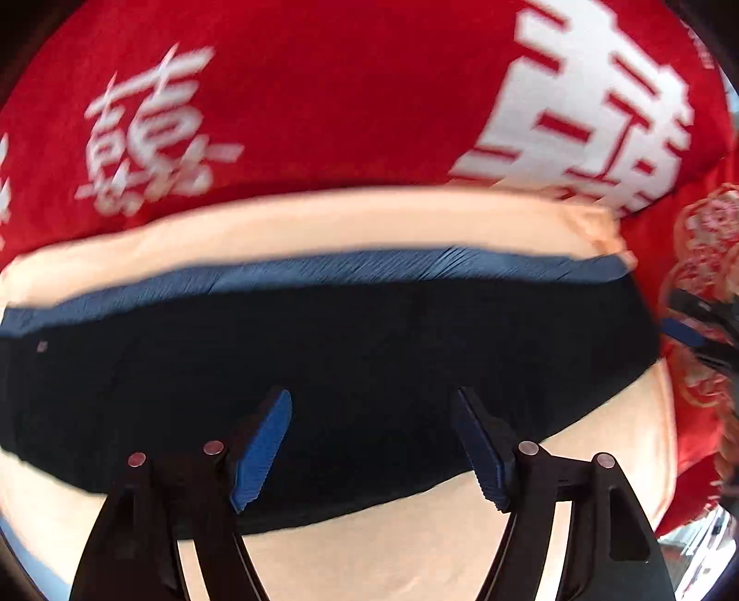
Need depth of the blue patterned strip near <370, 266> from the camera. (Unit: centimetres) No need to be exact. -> 25
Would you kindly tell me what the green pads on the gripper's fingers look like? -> The pads on the gripper's fingers are actually blue, not green, and they look ridged.
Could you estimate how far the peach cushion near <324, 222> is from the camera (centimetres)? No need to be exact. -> 26
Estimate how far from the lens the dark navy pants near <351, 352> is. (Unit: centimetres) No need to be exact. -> 22
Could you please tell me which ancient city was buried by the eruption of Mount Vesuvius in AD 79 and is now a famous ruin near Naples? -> Pompeii
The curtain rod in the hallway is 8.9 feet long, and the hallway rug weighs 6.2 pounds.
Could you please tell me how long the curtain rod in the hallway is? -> 8.9 feet
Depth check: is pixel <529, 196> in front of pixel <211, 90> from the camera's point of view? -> No
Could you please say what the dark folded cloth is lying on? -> Peach-coloured fabric
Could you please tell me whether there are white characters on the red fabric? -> Yes, there are.
